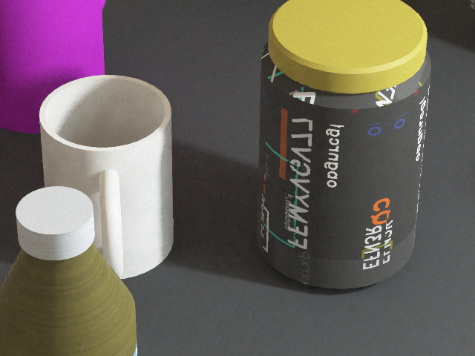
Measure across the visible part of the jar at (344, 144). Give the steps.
True size: about 8.3 cm
Edges: (259, 142), (423, 146)
Size in pixels = sqrt((423 - 259)^2 + (146 - 142)^2) = 164 px
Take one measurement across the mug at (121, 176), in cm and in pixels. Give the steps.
True size: about 6.6 cm
Edges: (43, 178), (171, 175)
Size in pixels = sqrt((171 - 43)^2 + (178 - 175)^2) = 128 px
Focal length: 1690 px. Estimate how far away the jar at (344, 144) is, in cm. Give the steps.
Distance = focal length * true size / size in pixels = 1690 * 8.3 / 164 = 85.5 cm
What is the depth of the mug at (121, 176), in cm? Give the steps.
Distance = focal length * true size / size in pixels = 1690 * 6.6 / 128 = 87.1 cm
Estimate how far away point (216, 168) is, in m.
0.97
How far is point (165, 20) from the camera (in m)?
1.09
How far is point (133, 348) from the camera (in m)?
0.69
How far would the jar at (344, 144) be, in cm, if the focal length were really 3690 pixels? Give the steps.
Distance = focal length * true size / size in pixels = 3690 * 8.3 / 164 = 186.8 cm
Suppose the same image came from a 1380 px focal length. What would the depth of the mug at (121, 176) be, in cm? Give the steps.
Distance = focal length * true size / size in pixels = 1380 * 6.6 / 128 = 71.2 cm
